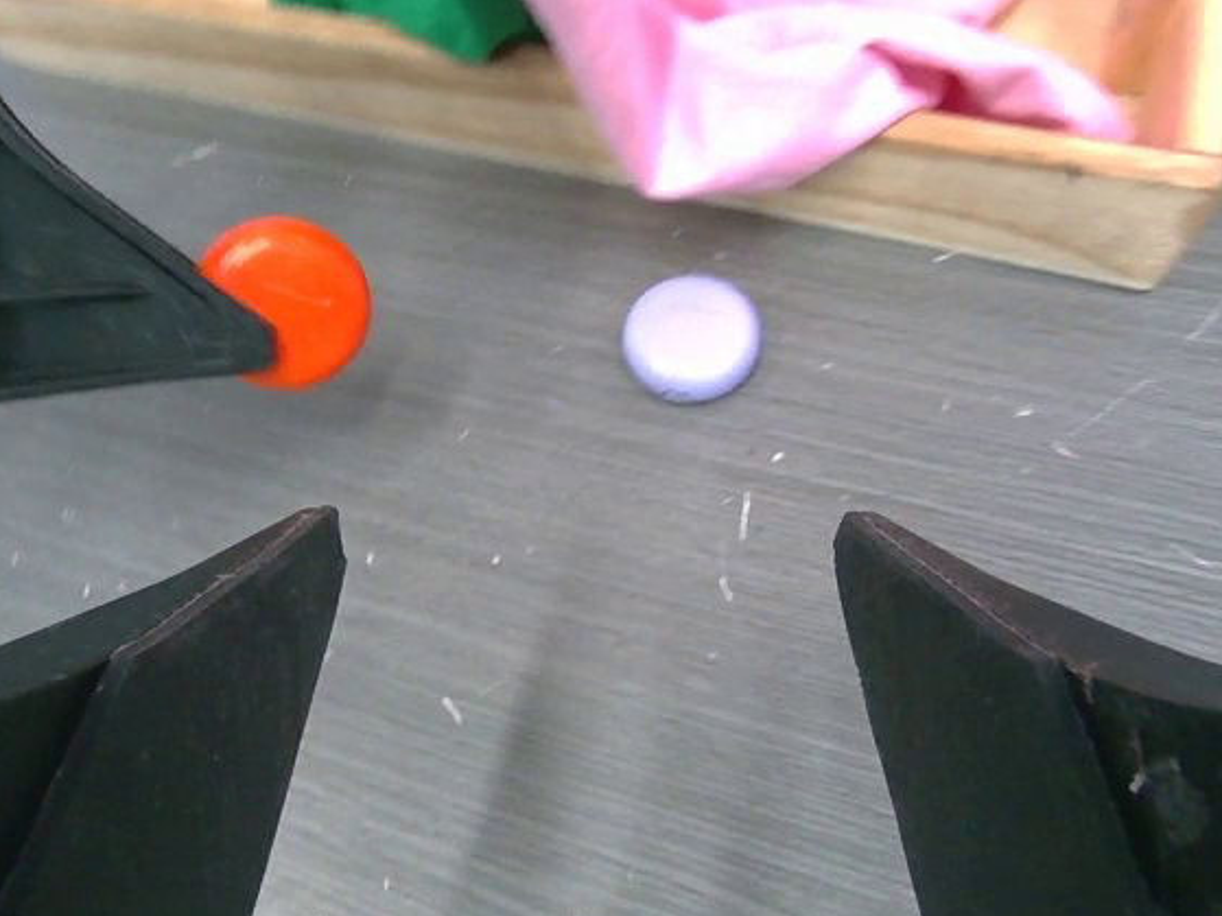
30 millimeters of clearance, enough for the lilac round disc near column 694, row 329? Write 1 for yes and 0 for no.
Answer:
0
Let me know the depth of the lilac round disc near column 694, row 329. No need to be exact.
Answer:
Approx. 303 millimeters.
